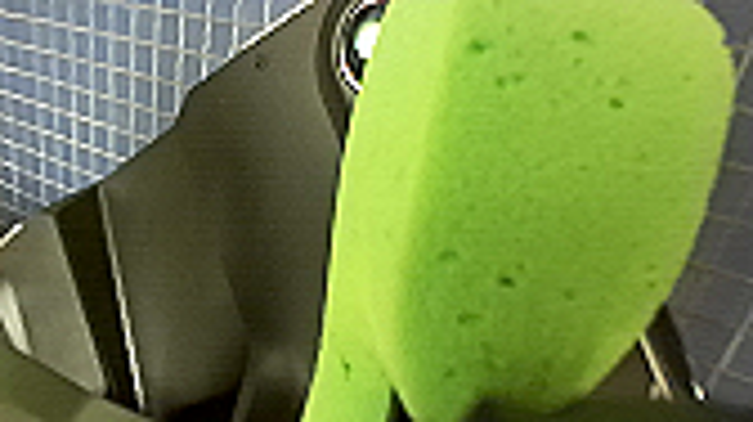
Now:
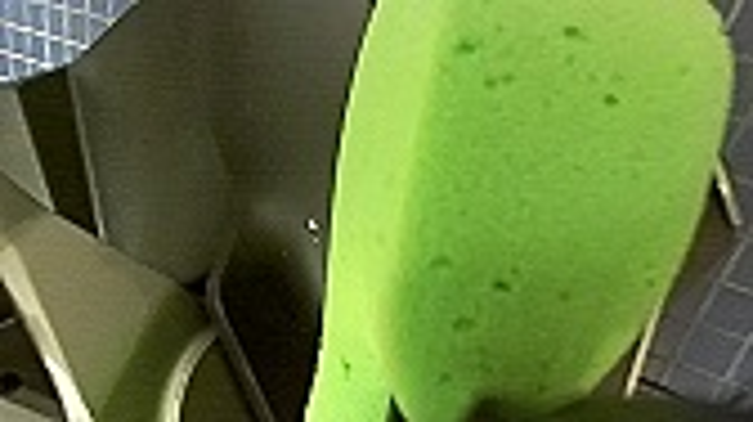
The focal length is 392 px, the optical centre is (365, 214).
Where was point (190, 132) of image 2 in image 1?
[210, 266]
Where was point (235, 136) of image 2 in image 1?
[250, 292]
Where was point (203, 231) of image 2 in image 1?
[223, 357]
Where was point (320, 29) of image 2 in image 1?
[323, 218]
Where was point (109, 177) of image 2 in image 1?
[137, 291]
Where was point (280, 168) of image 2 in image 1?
[291, 326]
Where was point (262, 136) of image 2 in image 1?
[274, 296]
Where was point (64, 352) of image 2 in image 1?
out of view
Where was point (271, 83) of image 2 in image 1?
[281, 254]
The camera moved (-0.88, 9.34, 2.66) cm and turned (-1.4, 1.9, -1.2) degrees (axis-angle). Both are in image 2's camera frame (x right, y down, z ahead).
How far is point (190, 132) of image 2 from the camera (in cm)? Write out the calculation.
In image 1: (210, 266)
Lens distortion: small
With the camera's turn undone = (210, 266) rotated by (1.4, -1.9, 1.2) degrees = (194, 254)
Shift in y = 254 - 132 = 122 px
Pixels from centre = 254 - 214 = 40 px
Depth = (focal length · move down - pixels from centre · move ahead) / shift = (392 · 9.34 - 40 · 2.66) / 122 = (3661.28 - 106.4) / 122 = 3554.88 / 122 = 29.1 cm
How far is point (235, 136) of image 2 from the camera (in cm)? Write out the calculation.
In image 1: (250, 292)
Lens distortion: small
With the camera's turn undone = (250, 292) rotated by (1.4, -1.9, 1.2) degrees = (235, 280)
Shift in y = 280 - 136 = 144 px
Pixels from centre = 280 - 214 = 66 px
Depth = (focal length · move down - pixels from centre · move ahead) / shift = (392 · 9.34 - 66 · 2.66) / 144 = (3661.28 - 175.56) / 144 = 3485.72 / 144 = 24.2 cm
